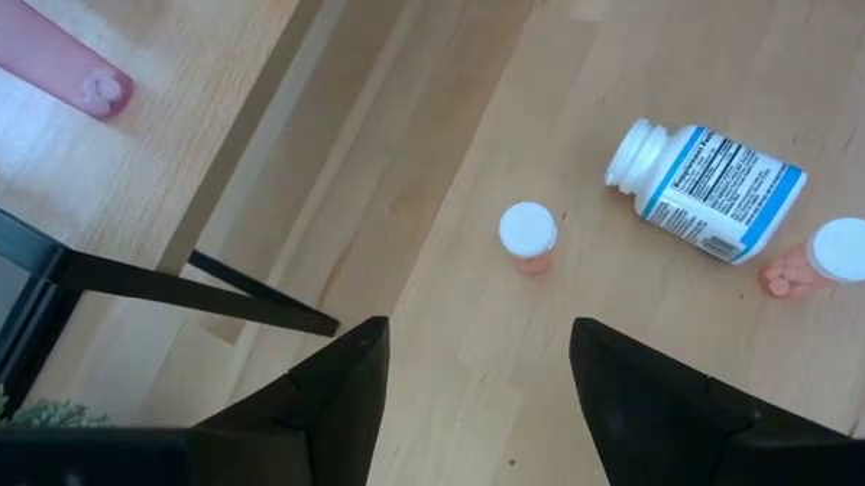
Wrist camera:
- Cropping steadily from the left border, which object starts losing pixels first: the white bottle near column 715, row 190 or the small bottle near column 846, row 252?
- the white bottle
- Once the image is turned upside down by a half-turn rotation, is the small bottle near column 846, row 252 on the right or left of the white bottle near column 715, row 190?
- left
